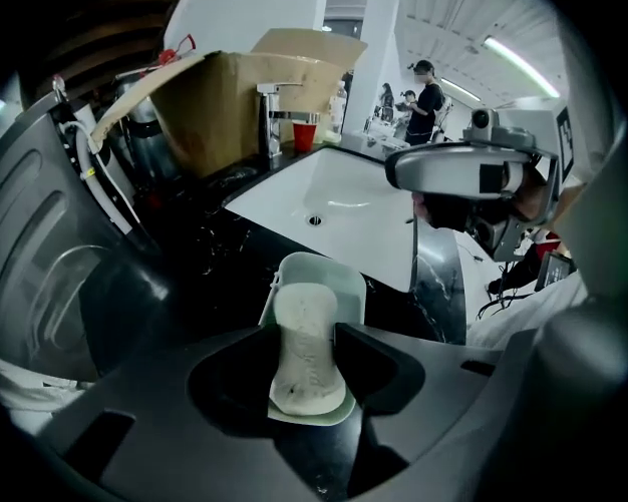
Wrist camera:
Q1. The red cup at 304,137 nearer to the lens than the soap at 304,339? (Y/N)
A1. N.

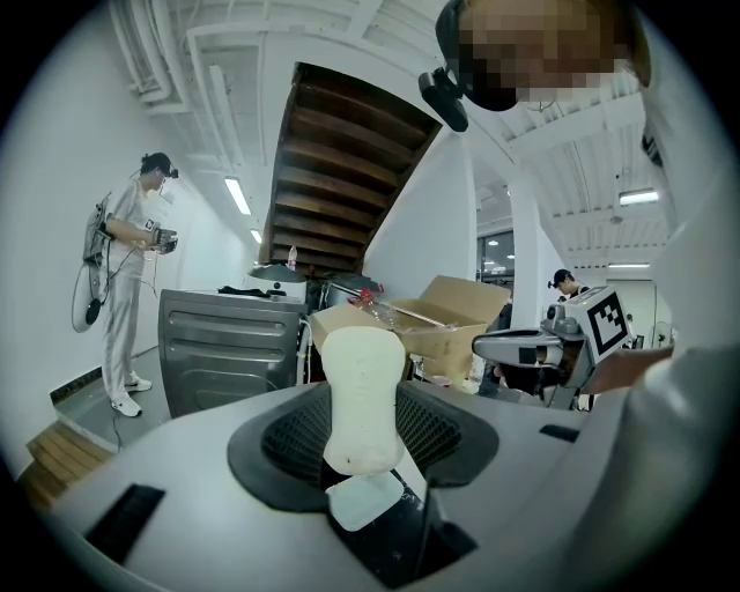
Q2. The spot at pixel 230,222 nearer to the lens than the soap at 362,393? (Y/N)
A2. N.

